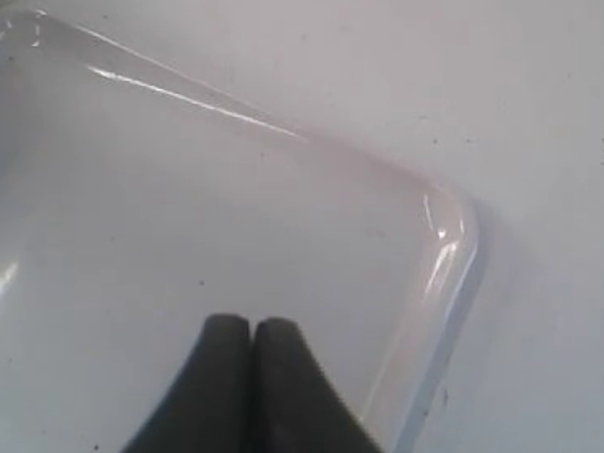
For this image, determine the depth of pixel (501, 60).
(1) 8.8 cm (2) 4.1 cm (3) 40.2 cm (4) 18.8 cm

(3) 40.2 cm

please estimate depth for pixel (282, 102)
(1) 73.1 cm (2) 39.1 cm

(2) 39.1 cm

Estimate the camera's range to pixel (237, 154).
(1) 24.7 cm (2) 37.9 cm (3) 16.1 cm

(2) 37.9 cm

